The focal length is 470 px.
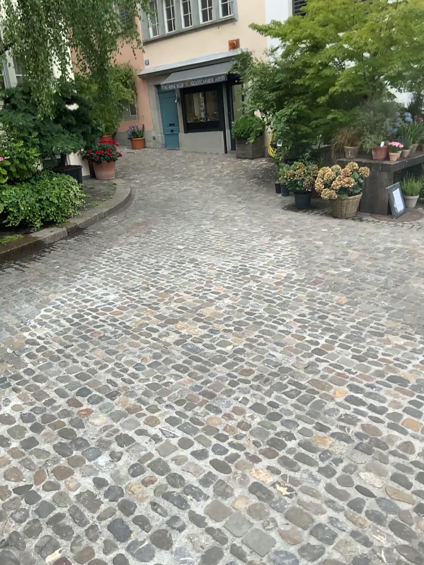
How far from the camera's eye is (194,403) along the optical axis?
2703 millimetres

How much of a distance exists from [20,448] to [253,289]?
256 cm

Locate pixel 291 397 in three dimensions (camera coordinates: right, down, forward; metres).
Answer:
(0.47, 0.70, 2.72)

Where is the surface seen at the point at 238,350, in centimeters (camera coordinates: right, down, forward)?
(19, 52, 330)

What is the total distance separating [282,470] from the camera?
216 cm

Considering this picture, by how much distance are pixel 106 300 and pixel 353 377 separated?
239cm

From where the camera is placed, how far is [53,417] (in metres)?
2.63

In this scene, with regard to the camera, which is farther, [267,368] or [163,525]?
[267,368]

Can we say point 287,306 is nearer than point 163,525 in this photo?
No

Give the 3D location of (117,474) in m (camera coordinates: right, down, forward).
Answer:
(-0.44, 0.92, 2.18)

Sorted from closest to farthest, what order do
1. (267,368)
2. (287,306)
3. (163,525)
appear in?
1. (163,525)
2. (267,368)
3. (287,306)

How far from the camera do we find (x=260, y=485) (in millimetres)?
2082

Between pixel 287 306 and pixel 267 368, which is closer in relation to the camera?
pixel 267 368

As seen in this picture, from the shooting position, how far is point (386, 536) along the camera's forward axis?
1.81m

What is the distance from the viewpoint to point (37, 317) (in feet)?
13.2

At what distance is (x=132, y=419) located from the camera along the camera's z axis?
2.58 metres

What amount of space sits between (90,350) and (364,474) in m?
2.04

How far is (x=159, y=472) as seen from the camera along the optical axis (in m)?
2.19

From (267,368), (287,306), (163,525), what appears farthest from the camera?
(287,306)

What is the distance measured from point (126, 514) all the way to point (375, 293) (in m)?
2.96

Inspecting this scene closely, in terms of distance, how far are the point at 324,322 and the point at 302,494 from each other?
180 centimetres

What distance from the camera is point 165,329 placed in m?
3.69

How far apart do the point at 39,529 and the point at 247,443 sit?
1.00 metres
